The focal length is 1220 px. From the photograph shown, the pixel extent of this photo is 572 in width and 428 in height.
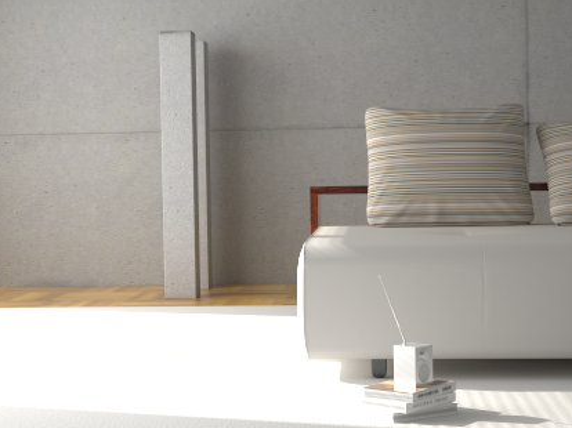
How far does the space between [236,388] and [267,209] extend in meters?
4.16

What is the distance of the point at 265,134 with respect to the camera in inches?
338

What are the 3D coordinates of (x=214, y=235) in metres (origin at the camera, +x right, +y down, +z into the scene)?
(-0.51, 0.15, 8.64)

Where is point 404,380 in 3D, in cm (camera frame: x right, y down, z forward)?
(38, 54, 396)

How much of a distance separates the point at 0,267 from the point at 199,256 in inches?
68.4

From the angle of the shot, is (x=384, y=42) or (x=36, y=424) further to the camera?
(x=384, y=42)

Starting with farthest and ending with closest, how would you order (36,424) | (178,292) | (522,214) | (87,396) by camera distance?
(178,292) → (522,214) → (87,396) → (36,424)

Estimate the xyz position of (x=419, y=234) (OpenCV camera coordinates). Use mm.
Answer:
(569, 85, 5235)

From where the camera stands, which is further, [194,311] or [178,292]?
[178,292]

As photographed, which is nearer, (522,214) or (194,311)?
(522,214)

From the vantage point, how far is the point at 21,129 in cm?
871

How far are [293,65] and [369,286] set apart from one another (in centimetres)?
420

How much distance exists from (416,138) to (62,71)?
356 cm

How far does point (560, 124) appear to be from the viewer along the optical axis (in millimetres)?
6085

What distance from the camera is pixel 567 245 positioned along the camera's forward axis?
4565mm

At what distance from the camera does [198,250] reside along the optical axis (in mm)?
7831

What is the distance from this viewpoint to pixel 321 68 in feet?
28.0

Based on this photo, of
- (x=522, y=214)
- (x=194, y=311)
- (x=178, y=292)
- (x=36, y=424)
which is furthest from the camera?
(x=178, y=292)

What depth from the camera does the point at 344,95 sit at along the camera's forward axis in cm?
854

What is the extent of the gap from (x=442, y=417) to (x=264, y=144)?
485cm

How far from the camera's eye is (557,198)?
5740 mm

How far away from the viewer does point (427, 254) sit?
4.58 m

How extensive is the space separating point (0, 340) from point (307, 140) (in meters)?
3.28
